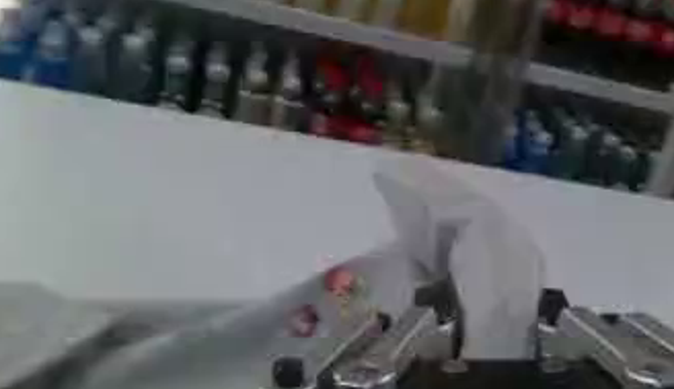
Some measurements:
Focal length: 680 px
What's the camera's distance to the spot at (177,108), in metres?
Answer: Around 1.336 m
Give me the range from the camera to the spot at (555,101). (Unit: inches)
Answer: Around 62.8 in
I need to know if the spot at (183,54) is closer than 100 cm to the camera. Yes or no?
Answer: No
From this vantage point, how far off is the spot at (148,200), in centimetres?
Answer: Around 44.8 cm
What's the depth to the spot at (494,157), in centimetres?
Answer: Around 132.7 cm
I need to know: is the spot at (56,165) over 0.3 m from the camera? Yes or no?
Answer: Yes
